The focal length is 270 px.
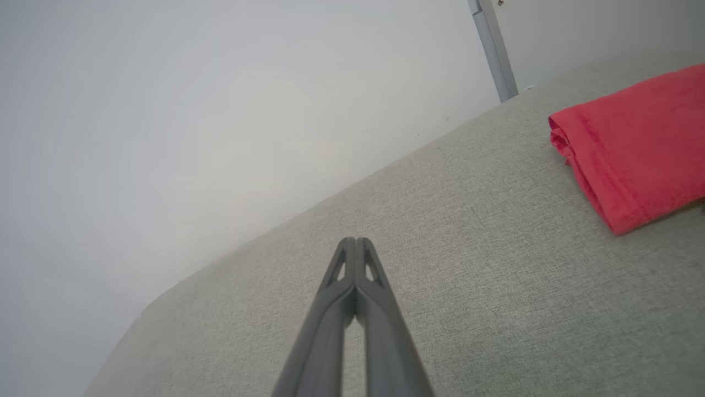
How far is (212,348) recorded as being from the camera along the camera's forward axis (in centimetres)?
32.0

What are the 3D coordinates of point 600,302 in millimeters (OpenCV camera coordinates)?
(141, 58, 151)

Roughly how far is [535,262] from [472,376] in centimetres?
8.6

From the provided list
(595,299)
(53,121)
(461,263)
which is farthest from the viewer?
(53,121)

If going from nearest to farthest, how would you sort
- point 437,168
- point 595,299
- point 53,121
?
point 595,299 → point 437,168 → point 53,121

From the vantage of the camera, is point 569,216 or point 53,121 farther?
point 53,121

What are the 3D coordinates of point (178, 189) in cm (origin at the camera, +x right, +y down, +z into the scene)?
(-37.3, -2.2, 57.9)

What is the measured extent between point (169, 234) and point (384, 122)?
54.4 centimetres

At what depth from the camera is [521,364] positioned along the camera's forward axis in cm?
15.3

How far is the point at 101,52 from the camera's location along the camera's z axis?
17.38 inches

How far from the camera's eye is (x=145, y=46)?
0.456m

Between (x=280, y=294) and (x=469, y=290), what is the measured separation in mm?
213

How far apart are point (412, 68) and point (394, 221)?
352 millimetres

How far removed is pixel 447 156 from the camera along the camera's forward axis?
34.6cm

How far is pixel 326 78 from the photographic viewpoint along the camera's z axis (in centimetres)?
51.7

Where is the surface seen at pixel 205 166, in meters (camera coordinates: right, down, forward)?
(-0.307, -0.070, 0.569)

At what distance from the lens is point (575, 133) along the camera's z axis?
0.695ft

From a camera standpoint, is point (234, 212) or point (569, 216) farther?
point (234, 212)

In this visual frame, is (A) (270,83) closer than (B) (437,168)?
No

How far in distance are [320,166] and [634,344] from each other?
0.529 metres

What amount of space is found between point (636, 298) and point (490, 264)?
0.080 metres

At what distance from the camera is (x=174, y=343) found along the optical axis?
384mm

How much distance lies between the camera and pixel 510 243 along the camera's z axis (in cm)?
20.6
